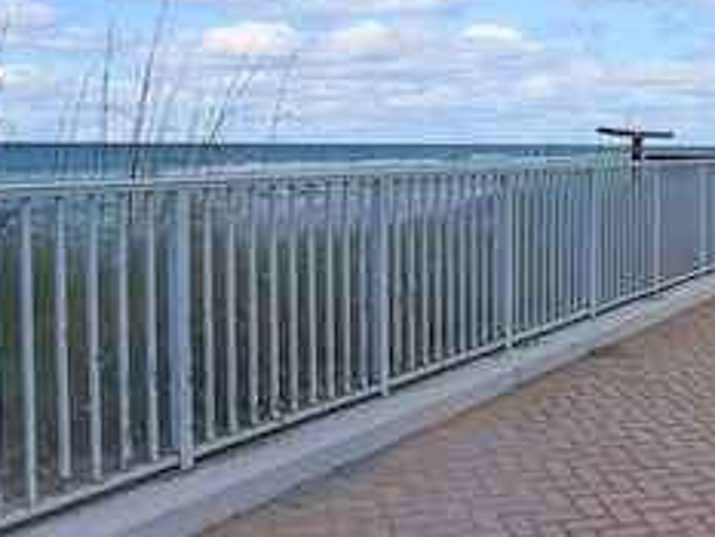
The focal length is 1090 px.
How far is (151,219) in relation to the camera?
14.3 feet

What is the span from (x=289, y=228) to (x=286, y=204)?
0.11 meters

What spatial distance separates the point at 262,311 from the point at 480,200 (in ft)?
5.98

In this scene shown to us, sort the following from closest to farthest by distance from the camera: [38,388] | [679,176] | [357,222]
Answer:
[38,388] < [357,222] < [679,176]

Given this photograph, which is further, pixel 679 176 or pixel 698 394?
pixel 679 176

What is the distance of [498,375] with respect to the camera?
6.19 m

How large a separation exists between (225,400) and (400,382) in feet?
4.04

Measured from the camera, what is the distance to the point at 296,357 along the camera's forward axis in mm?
5156

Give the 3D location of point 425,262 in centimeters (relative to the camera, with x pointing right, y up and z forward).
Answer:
(37, 4, 590)

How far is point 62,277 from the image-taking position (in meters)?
4.03

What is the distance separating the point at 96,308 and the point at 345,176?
4.77 ft

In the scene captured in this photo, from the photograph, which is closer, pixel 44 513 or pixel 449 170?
pixel 44 513

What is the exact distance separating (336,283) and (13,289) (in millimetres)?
1687

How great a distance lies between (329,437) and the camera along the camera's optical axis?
16.5 ft

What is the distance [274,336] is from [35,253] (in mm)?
1155

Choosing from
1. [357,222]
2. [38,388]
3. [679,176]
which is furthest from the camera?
[679,176]

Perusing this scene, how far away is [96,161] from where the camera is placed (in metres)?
6.37

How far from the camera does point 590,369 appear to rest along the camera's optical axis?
679 cm

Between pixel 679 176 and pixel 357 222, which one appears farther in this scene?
pixel 679 176

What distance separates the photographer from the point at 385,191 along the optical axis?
5.53m

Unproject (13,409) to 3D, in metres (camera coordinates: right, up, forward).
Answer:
(-1.11, -0.46, 4.06)

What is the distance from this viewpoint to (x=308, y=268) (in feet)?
16.7

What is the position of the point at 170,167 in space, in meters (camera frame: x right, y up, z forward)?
(-1.04, 0.60, 6.65)
